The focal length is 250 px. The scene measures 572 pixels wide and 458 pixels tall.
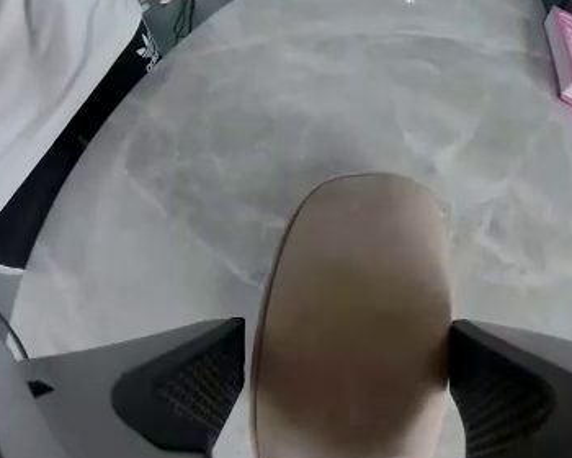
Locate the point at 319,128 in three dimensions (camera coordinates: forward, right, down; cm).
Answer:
(18.1, 2.4, -7.8)

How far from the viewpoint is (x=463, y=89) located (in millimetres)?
156

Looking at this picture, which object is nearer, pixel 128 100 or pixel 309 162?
pixel 309 162

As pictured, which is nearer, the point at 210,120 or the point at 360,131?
the point at 360,131

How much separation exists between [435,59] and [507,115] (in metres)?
0.087

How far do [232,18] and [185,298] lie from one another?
318 millimetres

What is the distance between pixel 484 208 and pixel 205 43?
0.337 metres

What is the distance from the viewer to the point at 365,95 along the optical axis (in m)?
0.178

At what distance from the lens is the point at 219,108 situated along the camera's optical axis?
0.212 meters

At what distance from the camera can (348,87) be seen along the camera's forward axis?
0.184m

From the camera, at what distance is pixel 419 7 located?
19.0cm

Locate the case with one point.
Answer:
(352, 301)

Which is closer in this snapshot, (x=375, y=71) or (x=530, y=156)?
(x=530, y=156)

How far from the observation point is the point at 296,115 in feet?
0.620

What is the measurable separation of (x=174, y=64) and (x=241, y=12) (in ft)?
0.361

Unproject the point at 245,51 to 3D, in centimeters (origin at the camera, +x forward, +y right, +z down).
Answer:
(22.6, -5.1, -18.4)

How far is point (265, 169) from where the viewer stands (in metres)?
0.184

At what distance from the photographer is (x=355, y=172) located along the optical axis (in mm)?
165
